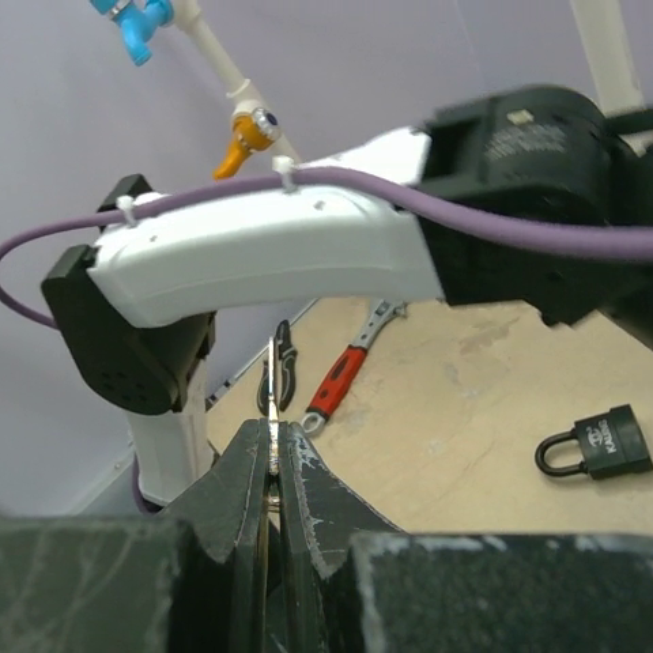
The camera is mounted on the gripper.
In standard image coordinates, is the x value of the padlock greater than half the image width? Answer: yes
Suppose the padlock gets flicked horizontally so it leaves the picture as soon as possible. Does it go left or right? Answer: right
